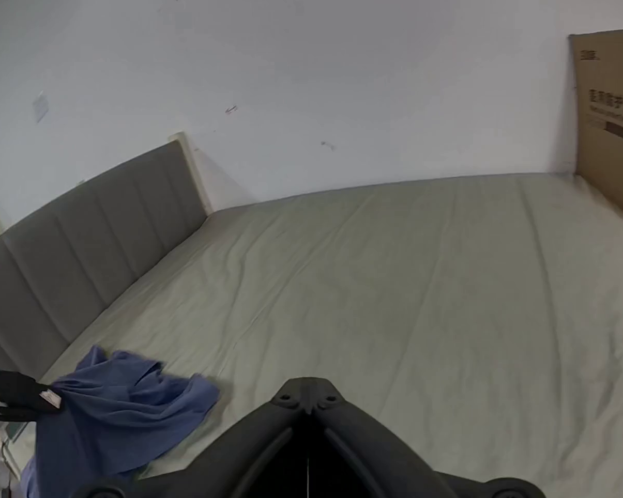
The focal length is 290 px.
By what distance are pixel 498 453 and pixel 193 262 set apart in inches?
32.77

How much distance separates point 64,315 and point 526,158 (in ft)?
4.971

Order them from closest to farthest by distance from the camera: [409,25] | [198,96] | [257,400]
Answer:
[257,400] → [409,25] → [198,96]

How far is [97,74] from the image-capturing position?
3.398 feet

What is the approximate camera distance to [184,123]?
1093 mm

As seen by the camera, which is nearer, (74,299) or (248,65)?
(74,299)

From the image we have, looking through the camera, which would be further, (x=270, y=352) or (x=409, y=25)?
(x=409, y=25)

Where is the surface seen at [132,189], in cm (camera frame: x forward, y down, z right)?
(85.2, -20.3, -59.6)

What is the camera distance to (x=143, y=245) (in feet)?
2.911

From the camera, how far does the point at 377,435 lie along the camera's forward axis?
68 mm

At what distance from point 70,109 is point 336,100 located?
58.63 inches

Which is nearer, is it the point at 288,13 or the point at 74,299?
the point at 74,299

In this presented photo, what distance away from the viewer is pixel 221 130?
42.36 inches

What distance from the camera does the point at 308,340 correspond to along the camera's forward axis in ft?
1.465

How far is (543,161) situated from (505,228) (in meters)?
0.521

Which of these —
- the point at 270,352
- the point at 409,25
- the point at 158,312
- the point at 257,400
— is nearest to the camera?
the point at 257,400

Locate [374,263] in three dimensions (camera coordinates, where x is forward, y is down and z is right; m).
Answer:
(0.588, 0.028, 0.128)

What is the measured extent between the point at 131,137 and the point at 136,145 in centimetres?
5.2

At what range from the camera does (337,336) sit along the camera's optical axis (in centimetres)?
43.8

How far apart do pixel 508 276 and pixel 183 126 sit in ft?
4.050

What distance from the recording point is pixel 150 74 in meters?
0.997

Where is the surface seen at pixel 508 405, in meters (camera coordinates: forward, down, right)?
(0.259, 0.179, 0.230)

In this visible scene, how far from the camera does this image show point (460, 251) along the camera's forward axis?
21.49 inches
